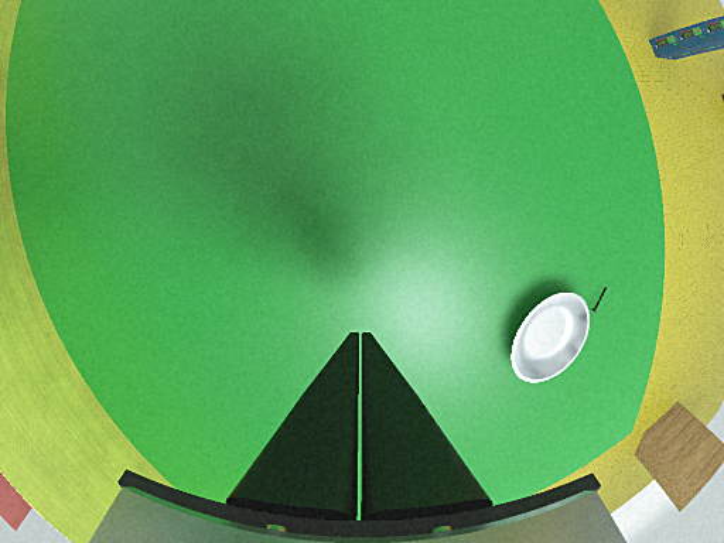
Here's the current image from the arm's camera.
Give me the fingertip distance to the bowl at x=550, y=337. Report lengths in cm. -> 17.3 cm
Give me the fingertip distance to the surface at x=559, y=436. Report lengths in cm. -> 30.8 cm
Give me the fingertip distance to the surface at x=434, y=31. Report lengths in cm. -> 20.8 cm
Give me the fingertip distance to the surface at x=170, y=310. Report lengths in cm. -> 16.3 cm
